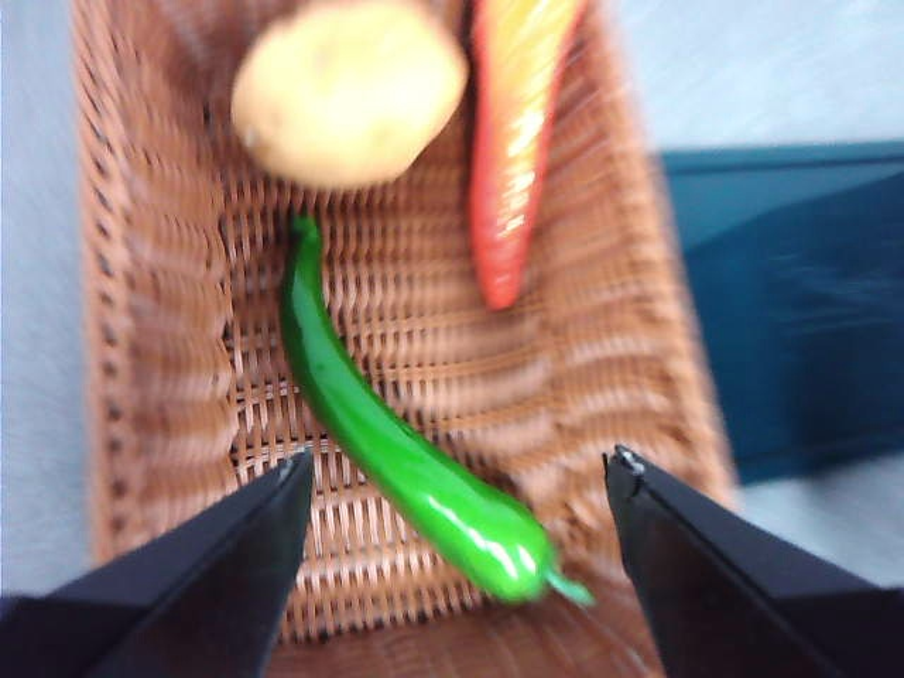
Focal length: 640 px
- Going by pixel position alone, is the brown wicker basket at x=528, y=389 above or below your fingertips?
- In the image, the brown wicker basket at x=528, y=389 is above the fingertips.
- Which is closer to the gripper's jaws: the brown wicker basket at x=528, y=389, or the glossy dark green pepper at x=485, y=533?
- The glossy dark green pepper, it's closer.
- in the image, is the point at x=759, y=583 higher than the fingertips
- No.
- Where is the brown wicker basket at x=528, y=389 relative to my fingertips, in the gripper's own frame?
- In the gripper frame, the offset from the fingertips to the brown wicker basket at x=528, y=389 is 27 mm to the right, 42 mm down and 138 mm forward.
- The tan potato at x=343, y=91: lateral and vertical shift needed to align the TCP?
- Move 41 mm to the left and 74 mm up.
